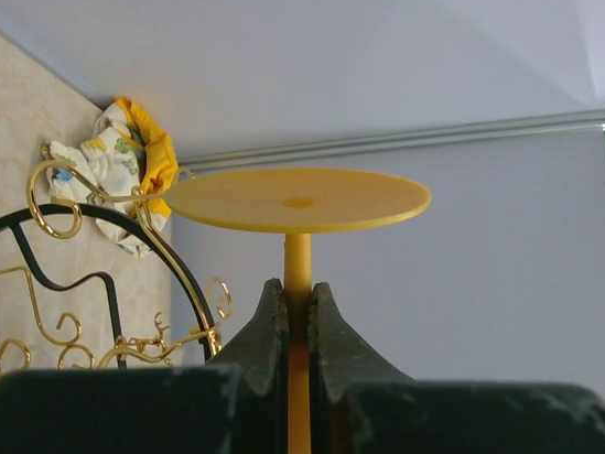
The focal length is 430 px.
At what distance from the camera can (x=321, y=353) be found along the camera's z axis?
84 millimetres

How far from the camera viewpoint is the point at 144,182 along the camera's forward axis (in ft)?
2.25

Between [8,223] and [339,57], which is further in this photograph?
[339,57]

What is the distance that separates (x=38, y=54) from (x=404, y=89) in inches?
22.69

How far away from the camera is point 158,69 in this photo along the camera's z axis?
2.206 feet

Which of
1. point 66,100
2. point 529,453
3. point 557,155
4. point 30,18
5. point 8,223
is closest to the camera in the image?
point 529,453

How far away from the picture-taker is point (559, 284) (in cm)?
85.5

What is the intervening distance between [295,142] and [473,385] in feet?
3.12

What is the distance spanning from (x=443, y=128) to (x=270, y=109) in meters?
0.38

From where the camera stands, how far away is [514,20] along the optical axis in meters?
0.60

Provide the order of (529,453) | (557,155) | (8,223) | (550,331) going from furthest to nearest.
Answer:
1. (557,155)
2. (550,331)
3. (8,223)
4. (529,453)

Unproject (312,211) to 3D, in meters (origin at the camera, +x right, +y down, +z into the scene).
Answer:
(0.003, -0.004, 0.114)

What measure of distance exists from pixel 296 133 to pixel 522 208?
49.8 centimetres

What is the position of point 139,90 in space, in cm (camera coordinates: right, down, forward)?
(-27.5, -22.9, 72.5)

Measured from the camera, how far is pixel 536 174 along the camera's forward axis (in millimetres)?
906

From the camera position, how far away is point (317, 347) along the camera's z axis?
0.289 ft

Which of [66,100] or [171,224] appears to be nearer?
[66,100]

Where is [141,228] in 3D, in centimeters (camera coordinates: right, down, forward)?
(-13.3, 0.1, 35.6)

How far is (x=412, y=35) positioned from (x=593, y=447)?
0.68 meters

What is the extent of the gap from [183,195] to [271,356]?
2.37 inches

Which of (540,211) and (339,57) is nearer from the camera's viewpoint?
(339,57)

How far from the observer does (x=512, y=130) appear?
90.8cm

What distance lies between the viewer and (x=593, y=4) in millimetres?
576
